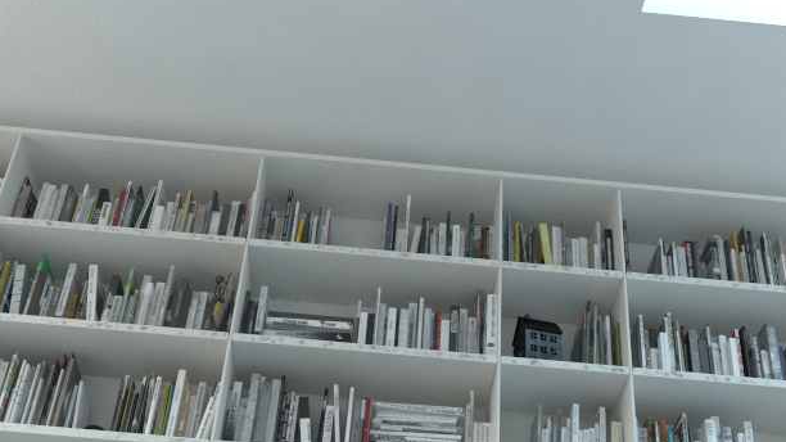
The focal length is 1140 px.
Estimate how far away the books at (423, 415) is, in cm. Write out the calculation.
Endpoints: (371, 411), (463, 417)
Actual size ≈ 29.5 cm
Size in the image = √((463 − 371)² + (417 − 411)²) = 92 px
Depth = focal length × actual size ÷ size in the image = 1140 × 29.5 ÷ 92 = 365.5 cm
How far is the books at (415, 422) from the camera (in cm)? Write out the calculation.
Endpoints: (380, 421), (460, 421)
Actual size ≈ 25.5 cm
Size in the image = 460 − 380 = 80 px
Depth = focal length × actual size ÷ size in the image = 1140 × 25.5 ÷ 80 = 363.4 cm
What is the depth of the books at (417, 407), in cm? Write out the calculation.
Endpoints: (372, 405), (462, 410)
Actual size ≈ 29.0 cm
Size in the image = √((462 − 372)² + (410 − 405)²) = 90 px
Depth = focal length × actual size ÷ size in the image = 1140 × 29.0 ÷ 90 = 367.3 cm
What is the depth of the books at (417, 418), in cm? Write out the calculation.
Endpoints: (377, 416), (460, 420)
Actual size ≈ 26.3 cm
Size in the image = √((460 − 377)² + (420 − 416)²) = 83 px
Depth = focal length × actual size ÷ size in the image = 1140 × 26.3 ÷ 83 = 361.2 cm
